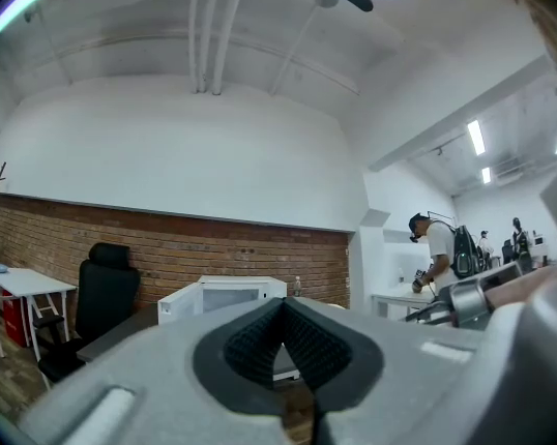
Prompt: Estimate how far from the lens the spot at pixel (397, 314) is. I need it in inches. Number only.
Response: 58.0

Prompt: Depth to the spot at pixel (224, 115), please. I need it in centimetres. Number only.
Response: 135.4

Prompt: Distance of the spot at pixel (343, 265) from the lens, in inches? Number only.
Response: 62.1

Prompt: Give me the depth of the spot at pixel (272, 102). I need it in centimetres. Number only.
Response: 161.4

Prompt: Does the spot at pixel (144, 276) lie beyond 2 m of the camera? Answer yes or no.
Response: No.

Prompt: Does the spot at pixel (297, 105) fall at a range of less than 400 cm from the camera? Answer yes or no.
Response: Yes.

